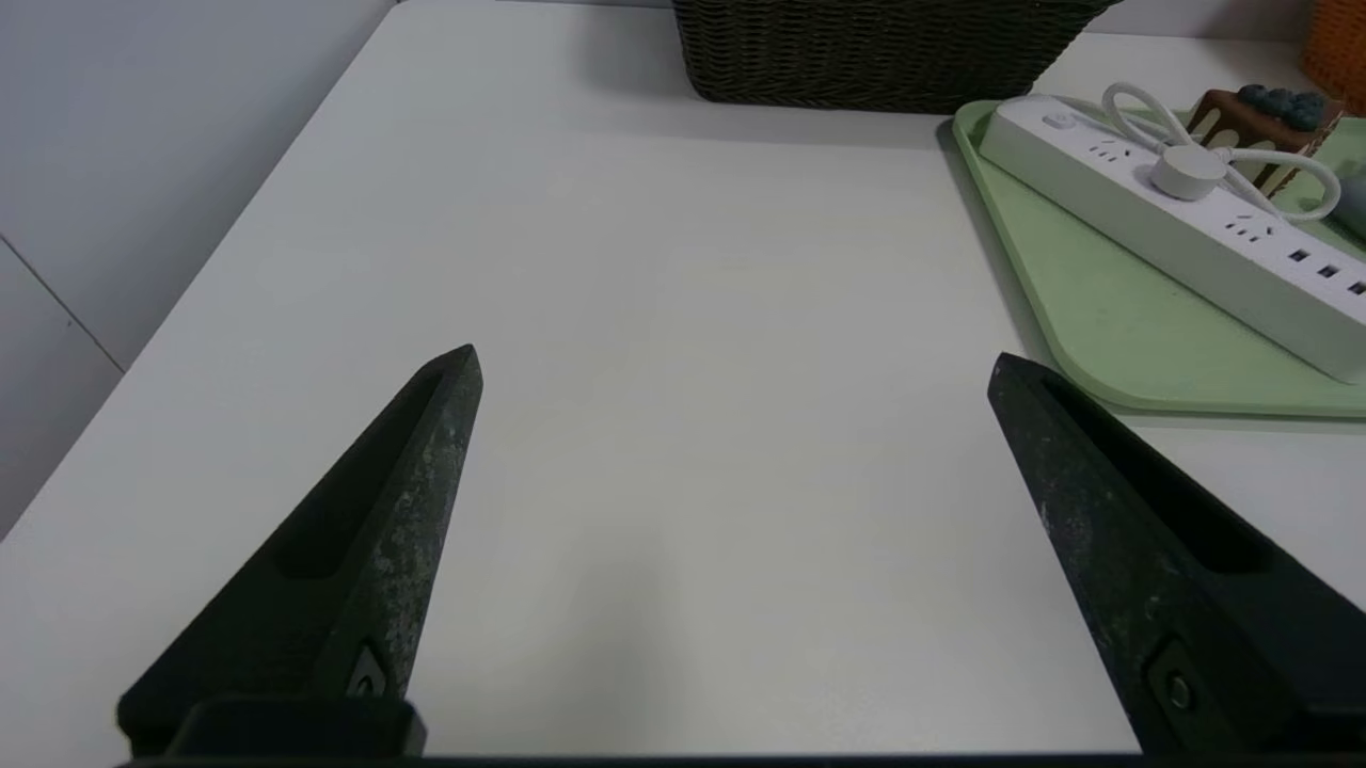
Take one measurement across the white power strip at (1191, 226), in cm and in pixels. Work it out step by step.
Real span: about 4.9 cm
Endpoints: (1164, 271), (1215, 189)
Span in pixels = sqrt((1215 - 1164)^2 + (271 - 189)^2) = 97 px
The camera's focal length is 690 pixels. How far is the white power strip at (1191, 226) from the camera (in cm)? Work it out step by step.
Depth = focal length * real span / span in pixels = 690 * 4.9 / 97 = 34.9 cm
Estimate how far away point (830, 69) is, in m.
0.443
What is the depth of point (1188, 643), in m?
0.072
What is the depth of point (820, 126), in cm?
45.2
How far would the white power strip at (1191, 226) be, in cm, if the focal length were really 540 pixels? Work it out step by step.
Depth = focal length * real span / span in pixels = 540 * 4.9 / 97 = 27.3 cm
